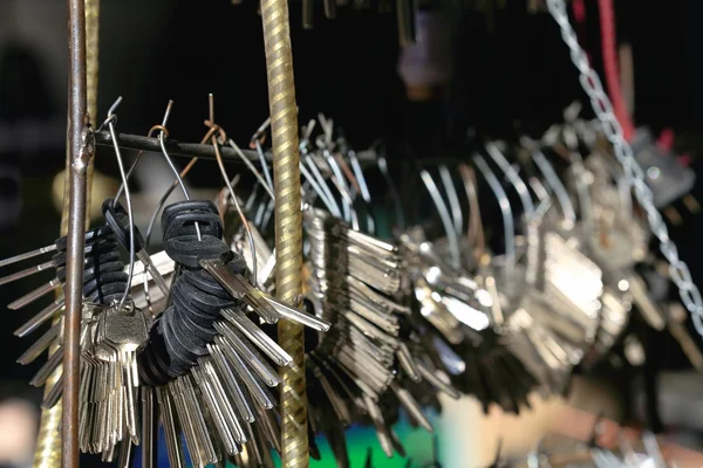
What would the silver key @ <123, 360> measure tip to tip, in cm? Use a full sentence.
The physical length of the silver key @ <123, 360> comes to roughly 5.1 cm.
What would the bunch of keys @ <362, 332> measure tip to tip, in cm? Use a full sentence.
The physical length of the bunch of keys @ <362, 332> comes to roughly 11.6 cm.
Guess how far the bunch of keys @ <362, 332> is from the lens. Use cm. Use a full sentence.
The estimated depth of the bunch of keys @ <362, 332> from the camera is 60.3 cm.
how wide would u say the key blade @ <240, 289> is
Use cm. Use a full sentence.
Side to side, the width of the key blade @ <240, 289> is about 0.8 cm.
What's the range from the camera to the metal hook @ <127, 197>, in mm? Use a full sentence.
The metal hook @ <127, 197> has a depth from the camera of 502 mm.
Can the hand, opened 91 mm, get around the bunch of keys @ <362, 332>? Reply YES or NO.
YES
